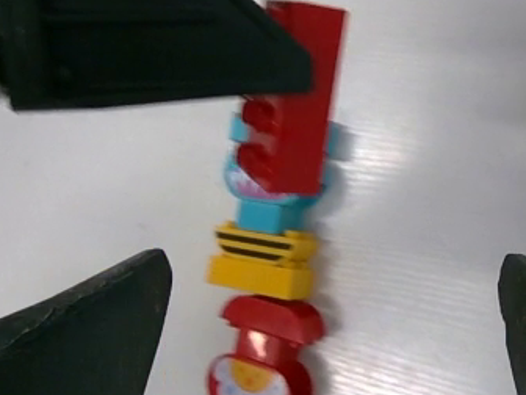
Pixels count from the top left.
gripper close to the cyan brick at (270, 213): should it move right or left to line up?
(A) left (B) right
A
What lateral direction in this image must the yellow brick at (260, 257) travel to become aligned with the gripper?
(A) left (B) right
B
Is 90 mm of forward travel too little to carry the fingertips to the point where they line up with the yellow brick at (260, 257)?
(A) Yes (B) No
A
